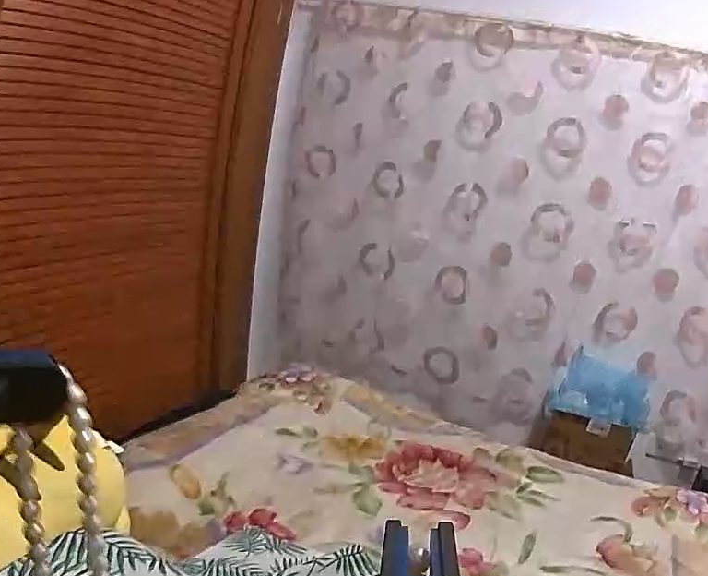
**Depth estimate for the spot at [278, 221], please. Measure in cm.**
About 245.2 cm from the camera.

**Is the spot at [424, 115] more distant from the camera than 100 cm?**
yes

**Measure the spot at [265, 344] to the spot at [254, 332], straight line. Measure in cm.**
Roughly 7.3 cm.

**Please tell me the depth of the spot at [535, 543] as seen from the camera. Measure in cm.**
The spot at [535, 543] sits about 99.2 cm away.

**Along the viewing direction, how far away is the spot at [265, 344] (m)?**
Roughly 2.554 m.

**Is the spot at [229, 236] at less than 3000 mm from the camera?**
yes

